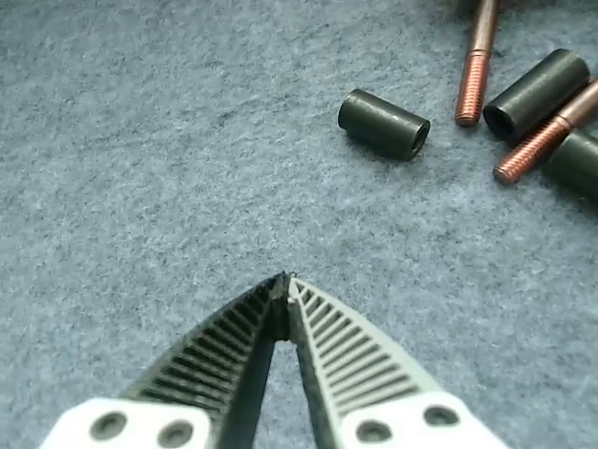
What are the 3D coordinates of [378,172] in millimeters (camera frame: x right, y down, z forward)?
(34, -22, 180)

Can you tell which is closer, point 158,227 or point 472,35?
point 472,35

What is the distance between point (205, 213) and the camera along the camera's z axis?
195mm

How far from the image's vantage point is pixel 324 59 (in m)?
0.202

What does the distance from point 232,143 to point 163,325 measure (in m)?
0.088

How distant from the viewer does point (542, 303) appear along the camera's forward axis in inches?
5.98

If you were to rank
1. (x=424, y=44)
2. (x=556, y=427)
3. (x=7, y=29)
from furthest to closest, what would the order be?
(x=7, y=29), (x=424, y=44), (x=556, y=427)

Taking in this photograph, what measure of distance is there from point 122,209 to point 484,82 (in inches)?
6.79

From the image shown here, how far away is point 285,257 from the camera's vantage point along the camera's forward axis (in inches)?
7.06

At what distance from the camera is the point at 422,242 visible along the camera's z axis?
0.167 meters

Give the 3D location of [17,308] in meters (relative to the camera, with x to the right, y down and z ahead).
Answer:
(-0.137, 0.041, 0.205)

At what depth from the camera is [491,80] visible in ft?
0.587

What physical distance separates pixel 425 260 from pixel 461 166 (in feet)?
0.137

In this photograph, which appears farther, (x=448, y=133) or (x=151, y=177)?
(x=151, y=177)

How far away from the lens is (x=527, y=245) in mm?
158

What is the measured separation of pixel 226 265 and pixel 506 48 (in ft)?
0.501

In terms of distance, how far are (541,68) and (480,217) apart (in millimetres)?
60

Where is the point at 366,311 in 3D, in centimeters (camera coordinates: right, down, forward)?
(2.6, 3.4, 16.5)

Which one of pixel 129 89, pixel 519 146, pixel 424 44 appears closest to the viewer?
pixel 519 146

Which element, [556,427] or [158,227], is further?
[158,227]

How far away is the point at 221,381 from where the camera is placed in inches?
3.47

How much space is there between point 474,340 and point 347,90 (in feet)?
0.391

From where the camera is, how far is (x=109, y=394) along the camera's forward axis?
0.181 meters
